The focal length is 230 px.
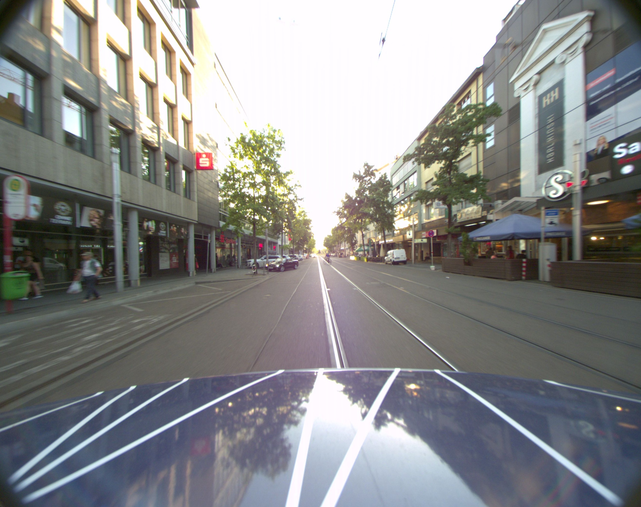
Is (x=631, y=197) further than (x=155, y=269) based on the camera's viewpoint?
No

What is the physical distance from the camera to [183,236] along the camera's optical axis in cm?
1512

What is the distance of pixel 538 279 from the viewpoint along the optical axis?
1050 centimetres

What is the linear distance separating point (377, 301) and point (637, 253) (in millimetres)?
6951

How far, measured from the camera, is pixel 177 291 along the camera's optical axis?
10685 mm

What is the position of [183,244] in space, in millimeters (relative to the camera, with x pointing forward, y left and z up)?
(19919, 12247, 992)

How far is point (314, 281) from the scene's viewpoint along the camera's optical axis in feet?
43.4

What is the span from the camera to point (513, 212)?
1527cm

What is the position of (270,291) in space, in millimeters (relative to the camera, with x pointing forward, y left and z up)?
(10363, 2357, -1654)

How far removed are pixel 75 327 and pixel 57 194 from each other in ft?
18.0

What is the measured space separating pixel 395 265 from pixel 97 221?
24.7m

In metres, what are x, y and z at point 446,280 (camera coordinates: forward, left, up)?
(12.39, -6.88, -1.35)

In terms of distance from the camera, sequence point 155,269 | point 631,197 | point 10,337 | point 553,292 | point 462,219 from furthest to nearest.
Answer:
point 462,219
point 155,269
point 631,197
point 553,292
point 10,337

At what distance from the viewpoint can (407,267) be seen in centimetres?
2243

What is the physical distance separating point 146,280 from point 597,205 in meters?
24.7

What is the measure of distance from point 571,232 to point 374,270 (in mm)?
11916

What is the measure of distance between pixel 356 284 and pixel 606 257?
1218 cm

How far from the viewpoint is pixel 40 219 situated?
7.32 m

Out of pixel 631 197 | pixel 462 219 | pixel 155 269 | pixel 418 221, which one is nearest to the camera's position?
pixel 631 197

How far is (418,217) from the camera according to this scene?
30.9 metres

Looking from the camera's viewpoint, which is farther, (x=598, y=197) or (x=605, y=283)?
(x=598, y=197)

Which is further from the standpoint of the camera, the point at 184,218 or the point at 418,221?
the point at 418,221

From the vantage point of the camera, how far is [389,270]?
20.0 meters
